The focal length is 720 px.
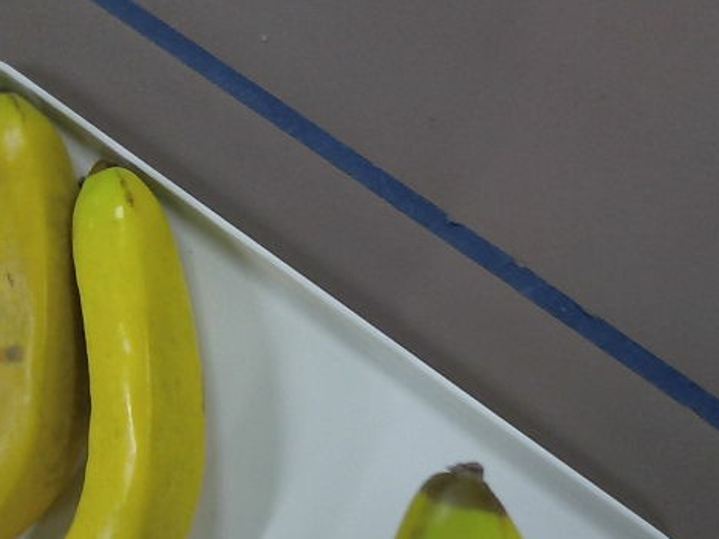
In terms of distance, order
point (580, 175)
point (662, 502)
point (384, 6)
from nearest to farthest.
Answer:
point (662, 502) < point (580, 175) < point (384, 6)

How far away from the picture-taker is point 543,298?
282 mm

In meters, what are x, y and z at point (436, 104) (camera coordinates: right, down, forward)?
(0.032, -0.068, 0.299)

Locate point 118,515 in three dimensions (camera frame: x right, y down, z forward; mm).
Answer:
(-83, 85, 247)

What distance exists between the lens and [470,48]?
0.301 meters

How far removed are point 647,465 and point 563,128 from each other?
0.450ft

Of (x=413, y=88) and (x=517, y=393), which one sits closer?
(x=517, y=393)

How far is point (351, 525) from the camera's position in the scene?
0.899 feet

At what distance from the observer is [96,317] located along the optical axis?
26.7cm

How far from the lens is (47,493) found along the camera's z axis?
10.61 inches

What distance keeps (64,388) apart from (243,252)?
0.084 m

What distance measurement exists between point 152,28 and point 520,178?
0.170m

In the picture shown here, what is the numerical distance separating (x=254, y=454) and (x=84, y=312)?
0.084m

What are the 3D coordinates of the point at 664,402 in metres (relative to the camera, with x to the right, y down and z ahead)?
(0.118, 0.051, 0.270)

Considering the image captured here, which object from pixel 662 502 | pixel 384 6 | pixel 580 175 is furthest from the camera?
pixel 384 6

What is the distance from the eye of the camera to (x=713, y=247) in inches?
10.92

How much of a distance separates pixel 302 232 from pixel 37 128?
0.354 feet

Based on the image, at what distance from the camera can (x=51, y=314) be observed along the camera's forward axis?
0.883 feet

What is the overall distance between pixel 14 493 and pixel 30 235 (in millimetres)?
94

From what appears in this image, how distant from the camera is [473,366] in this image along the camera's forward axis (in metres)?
0.280

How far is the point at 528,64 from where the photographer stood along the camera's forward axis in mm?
297

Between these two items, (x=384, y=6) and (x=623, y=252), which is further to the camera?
(x=384, y=6)

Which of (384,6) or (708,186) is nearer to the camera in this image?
(708,186)
